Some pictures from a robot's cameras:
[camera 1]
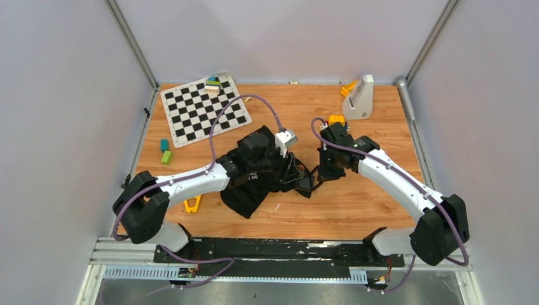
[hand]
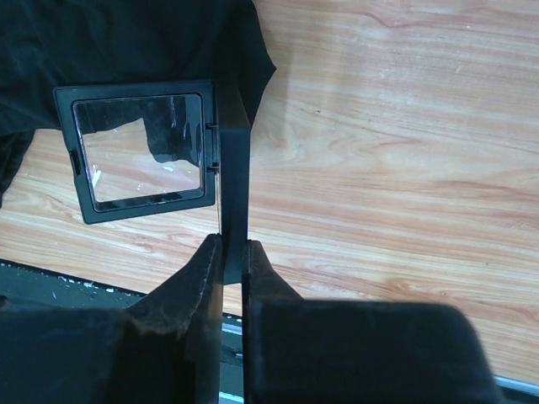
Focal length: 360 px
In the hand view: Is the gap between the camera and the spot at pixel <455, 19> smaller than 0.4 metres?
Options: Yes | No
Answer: Yes
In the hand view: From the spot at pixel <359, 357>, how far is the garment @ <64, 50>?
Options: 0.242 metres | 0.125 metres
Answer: 0.242 metres
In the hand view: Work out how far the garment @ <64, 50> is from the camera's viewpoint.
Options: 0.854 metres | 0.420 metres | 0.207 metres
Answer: 0.207 metres
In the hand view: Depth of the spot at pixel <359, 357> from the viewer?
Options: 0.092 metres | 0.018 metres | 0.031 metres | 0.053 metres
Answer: 0.031 metres
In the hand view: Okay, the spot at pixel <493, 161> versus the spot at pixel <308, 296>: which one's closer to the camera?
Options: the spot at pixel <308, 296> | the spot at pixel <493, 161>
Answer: the spot at pixel <493, 161>
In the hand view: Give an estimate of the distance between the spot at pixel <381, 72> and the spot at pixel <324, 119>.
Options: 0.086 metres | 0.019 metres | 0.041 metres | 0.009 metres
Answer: 0.041 metres
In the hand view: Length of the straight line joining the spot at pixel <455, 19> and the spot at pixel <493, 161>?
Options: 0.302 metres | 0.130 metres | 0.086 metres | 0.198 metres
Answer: 0.086 metres
